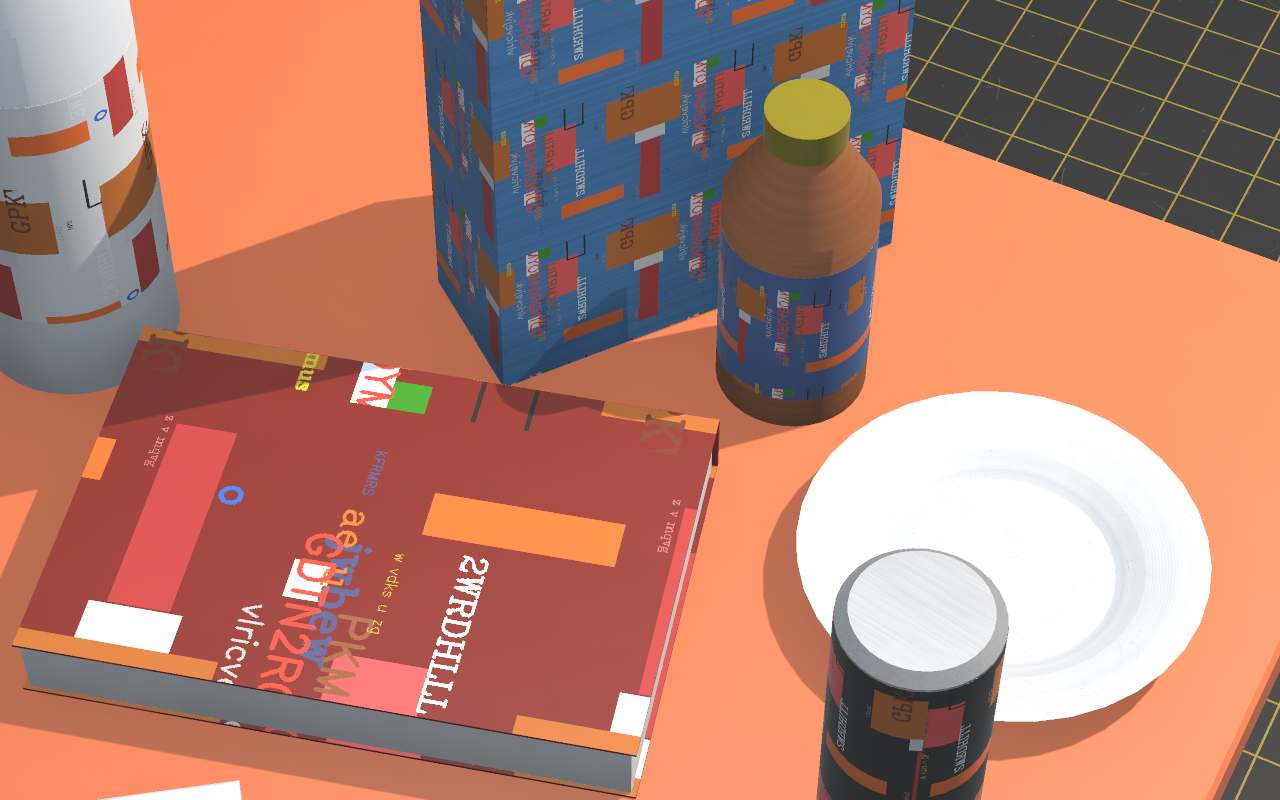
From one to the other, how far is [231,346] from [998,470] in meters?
0.29

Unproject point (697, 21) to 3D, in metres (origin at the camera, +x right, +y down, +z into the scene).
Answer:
(0.020, -0.131, 1.063)

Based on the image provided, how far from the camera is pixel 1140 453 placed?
1.12 m

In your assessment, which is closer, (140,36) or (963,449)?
(963,449)

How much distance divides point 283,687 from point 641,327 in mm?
218

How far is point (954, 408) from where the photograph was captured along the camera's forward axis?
113.6 centimetres

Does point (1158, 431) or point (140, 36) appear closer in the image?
point (1158, 431)

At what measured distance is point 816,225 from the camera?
1072mm

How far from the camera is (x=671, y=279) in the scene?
1159mm

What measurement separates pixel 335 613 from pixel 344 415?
0.09 metres

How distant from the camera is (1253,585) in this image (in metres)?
1.10

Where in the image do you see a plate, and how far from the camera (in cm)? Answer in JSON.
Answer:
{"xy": [1034, 527], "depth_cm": 111.3}

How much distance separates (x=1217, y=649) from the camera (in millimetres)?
1084

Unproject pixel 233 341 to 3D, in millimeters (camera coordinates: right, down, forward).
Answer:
(-150, -22, 1139)

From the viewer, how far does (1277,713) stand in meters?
1.82

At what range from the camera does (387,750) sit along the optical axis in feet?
3.46

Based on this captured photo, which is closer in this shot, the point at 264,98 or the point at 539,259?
the point at 539,259

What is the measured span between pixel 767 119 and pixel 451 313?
7.18 inches
